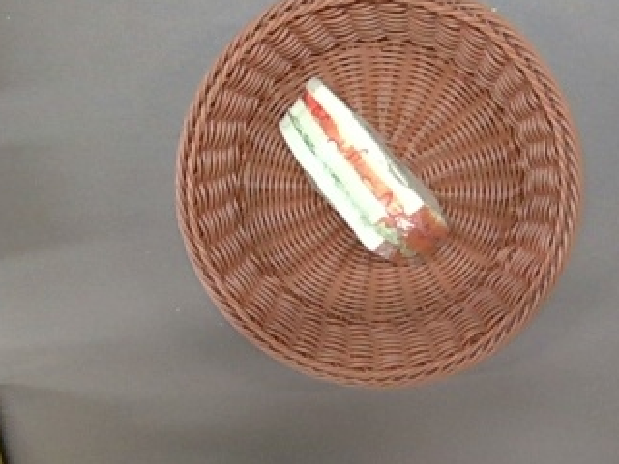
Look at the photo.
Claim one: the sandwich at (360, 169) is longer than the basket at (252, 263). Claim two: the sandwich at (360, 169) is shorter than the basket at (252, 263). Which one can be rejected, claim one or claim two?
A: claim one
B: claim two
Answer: A
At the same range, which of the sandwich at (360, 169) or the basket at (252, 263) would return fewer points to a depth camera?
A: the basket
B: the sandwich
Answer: B
